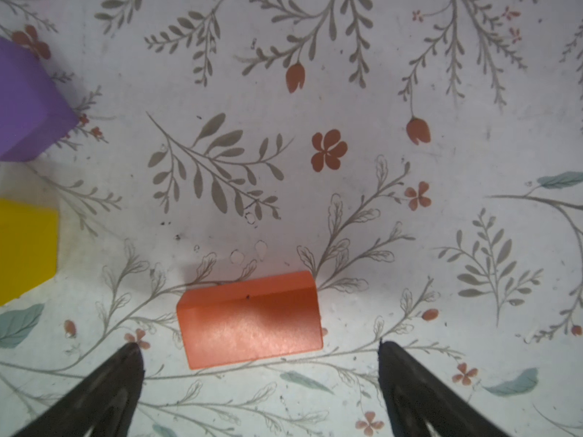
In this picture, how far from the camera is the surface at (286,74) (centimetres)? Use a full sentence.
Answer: The depth of the surface at (286,74) is 10.1 cm.
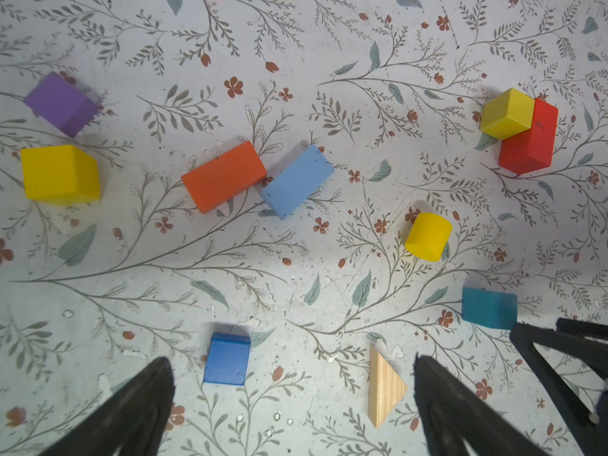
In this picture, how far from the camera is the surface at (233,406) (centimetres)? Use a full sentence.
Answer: The depth of the surface at (233,406) is 20.0 cm.
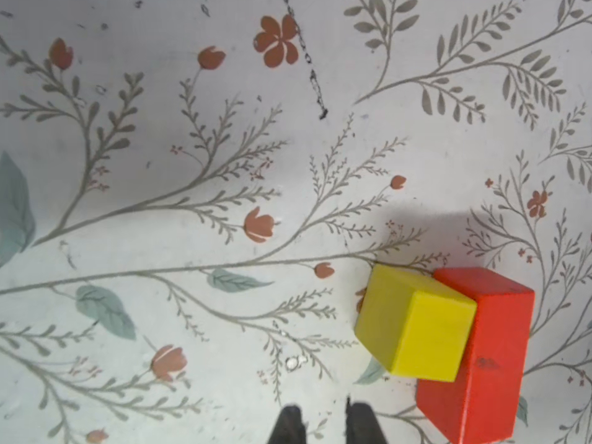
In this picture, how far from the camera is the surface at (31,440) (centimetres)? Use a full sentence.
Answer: The depth of the surface at (31,440) is 14.4 cm.
